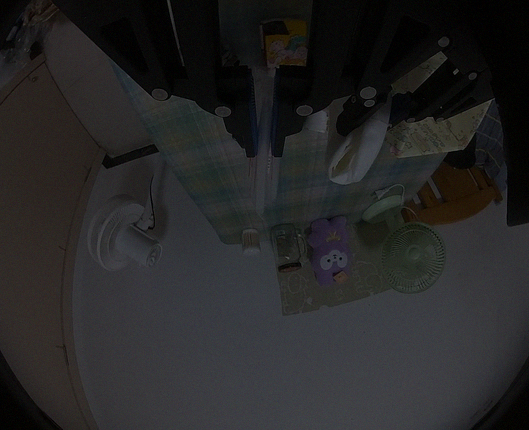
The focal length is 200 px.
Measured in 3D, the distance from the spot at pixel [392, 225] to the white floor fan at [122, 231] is ninety-two centimetres.
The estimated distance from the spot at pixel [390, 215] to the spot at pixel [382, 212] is three centimetres.
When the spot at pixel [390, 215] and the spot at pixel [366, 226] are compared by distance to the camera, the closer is the spot at pixel [390, 215].
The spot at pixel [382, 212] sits sixty-two centimetres from the camera.
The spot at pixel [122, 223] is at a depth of fifty-six centimetres.
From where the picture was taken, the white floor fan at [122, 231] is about fifty-six centimetres away.
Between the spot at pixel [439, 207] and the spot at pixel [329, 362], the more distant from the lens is the spot at pixel [439, 207].
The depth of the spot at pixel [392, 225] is fifty-nine centimetres.
